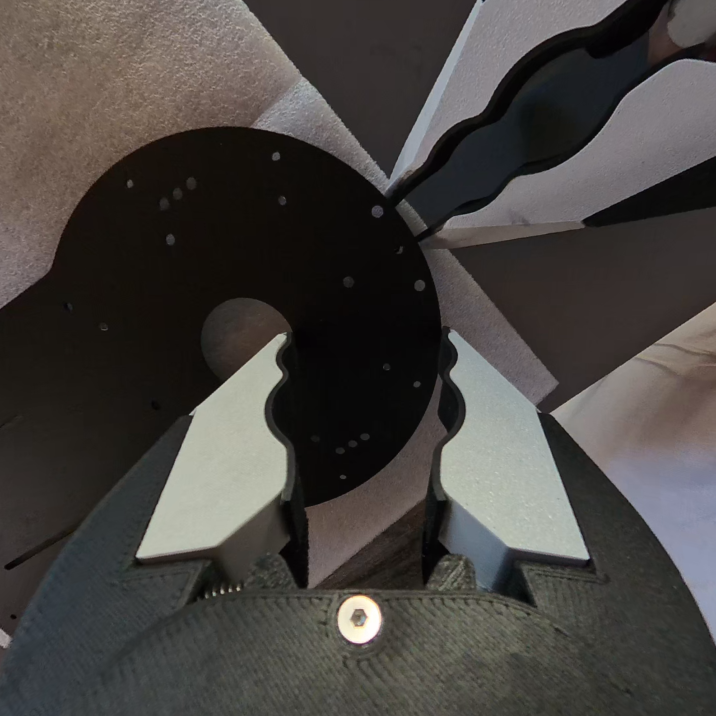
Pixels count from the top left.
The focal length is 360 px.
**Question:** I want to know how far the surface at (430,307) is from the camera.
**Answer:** 146 mm.

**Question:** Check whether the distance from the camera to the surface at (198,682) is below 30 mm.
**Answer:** No.

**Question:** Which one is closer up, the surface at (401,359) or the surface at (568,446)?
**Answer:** The surface at (568,446).

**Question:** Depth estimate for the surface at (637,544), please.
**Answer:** 60 mm.

